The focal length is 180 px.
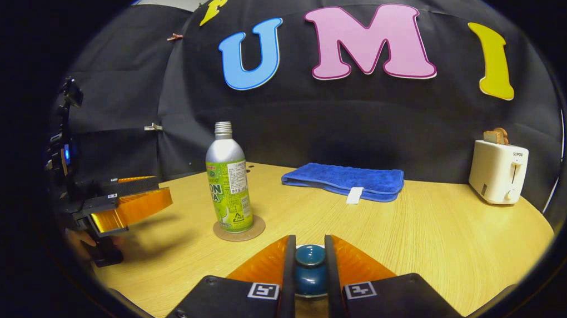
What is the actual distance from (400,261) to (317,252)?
170mm

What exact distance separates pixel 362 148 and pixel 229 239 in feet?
1.593

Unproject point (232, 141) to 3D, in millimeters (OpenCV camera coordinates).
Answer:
(-82, -31, 276)

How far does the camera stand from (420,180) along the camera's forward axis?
45.3 centimetres

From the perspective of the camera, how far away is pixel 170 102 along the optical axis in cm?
87.8

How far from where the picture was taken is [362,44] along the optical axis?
390 millimetres

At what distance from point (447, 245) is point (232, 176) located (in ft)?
1.184

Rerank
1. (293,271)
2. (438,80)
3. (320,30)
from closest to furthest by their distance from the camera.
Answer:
(293,271) → (438,80) → (320,30)

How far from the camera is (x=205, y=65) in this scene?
2.512 ft

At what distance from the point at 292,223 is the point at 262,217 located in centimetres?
6.7

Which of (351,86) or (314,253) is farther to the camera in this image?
(351,86)

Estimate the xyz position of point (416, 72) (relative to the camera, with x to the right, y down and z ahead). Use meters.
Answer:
(0.357, -0.282, 0.336)

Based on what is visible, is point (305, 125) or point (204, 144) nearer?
point (305, 125)

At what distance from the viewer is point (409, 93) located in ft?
1.246

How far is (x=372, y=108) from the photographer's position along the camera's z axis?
46.6cm

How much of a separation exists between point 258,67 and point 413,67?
0.544 meters

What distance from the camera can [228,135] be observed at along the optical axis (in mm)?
275

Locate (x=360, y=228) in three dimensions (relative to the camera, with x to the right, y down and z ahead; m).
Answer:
(0.133, 0.142, 0.271)

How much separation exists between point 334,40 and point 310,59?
0.112 meters

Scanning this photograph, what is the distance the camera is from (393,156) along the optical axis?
485mm

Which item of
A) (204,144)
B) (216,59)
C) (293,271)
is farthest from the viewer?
(204,144)

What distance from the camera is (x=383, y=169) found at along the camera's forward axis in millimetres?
522

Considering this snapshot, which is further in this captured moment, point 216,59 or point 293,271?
point 216,59
